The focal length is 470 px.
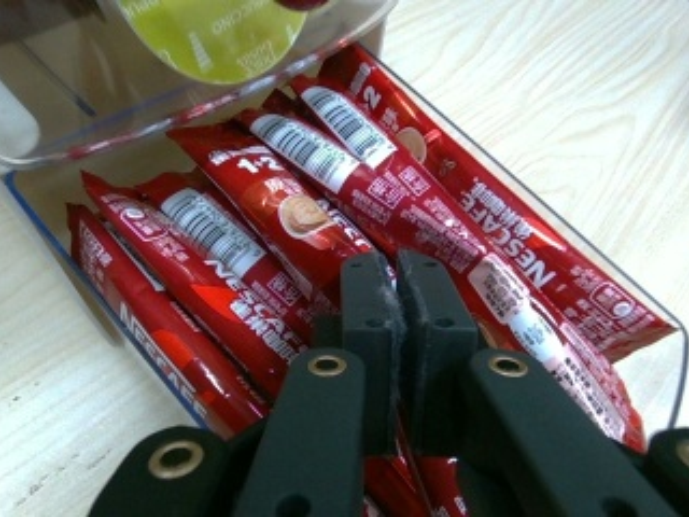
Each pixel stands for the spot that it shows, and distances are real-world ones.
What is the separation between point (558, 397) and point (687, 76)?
394 mm

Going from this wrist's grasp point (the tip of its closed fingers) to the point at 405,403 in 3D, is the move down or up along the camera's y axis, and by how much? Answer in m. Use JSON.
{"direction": "down", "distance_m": 0.019}

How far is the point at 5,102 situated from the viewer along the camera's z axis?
92 mm

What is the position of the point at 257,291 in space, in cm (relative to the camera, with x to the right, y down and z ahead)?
(-2.4, 0.9, 13.0)

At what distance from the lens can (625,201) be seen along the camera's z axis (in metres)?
0.259

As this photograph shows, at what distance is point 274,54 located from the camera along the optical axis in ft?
0.388

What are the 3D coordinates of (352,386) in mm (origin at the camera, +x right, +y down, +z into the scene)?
(1, 18, 66)

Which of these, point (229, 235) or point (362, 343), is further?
point (229, 235)

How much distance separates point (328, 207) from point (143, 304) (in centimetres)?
5.7

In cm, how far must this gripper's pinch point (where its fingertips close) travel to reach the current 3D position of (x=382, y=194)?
3.2

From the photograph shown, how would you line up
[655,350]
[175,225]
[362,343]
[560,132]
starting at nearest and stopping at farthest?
[362,343], [175,225], [655,350], [560,132]

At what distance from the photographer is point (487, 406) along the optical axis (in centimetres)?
6.3

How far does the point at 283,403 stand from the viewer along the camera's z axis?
62 mm

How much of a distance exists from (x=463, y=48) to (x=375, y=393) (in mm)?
315

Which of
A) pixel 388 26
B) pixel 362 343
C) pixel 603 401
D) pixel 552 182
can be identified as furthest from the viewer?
pixel 388 26

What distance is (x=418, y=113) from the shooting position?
0.160 m

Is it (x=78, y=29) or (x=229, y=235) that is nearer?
(x=78, y=29)

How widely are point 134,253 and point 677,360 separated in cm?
22.3

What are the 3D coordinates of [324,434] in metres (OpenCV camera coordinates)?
(-0.002, 0.021, 0.056)

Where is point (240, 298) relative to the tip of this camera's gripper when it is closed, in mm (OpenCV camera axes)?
(-37, 3, 7)

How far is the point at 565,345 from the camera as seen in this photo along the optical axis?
0.118m

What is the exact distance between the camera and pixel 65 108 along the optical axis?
3.99 inches

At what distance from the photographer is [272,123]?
14.3 centimetres

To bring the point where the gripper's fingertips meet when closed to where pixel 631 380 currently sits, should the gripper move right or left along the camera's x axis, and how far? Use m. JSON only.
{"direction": "right", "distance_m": 0.111}

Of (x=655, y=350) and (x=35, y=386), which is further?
(x=655, y=350)

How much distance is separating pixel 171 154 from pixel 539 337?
11.7 cm

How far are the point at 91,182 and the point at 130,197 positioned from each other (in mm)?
10
